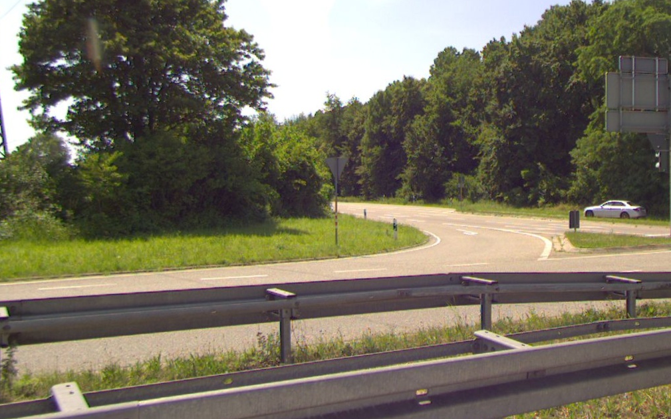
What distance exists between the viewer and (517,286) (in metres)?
6.30

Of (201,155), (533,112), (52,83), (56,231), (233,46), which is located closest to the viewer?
(56,231)

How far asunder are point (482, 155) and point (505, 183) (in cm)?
483

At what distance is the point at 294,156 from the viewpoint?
36.3 meters

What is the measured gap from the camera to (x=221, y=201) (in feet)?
87.6

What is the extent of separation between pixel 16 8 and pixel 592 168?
1748 inches

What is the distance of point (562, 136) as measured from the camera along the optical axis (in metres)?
66.0

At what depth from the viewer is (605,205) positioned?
47.8m

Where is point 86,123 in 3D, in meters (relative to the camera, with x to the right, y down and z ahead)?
(-9.43, -3.19, 25.69)

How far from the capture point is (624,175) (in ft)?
169

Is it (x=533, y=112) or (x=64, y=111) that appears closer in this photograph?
(x=64, y=111)

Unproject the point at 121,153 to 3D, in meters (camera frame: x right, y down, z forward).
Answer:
(-7.25, -1.86, 22.91)

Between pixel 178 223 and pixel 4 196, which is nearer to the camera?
pixel 4 196

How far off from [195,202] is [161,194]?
2.05 metres

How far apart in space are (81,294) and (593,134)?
50697 mm

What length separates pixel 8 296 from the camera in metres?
10.4

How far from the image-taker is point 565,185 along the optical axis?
58036mm

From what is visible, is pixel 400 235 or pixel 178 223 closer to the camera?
pixel 178 223

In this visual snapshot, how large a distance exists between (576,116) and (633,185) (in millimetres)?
13822

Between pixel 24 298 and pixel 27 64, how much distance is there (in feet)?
59.5

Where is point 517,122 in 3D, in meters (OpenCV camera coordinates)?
(18.66, -8.56, 65.59)

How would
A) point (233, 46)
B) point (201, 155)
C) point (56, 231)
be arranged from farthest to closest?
point (233, 46) > point (201, 155) > point (56, 231)

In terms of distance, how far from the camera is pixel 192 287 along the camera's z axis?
11260 millimetres
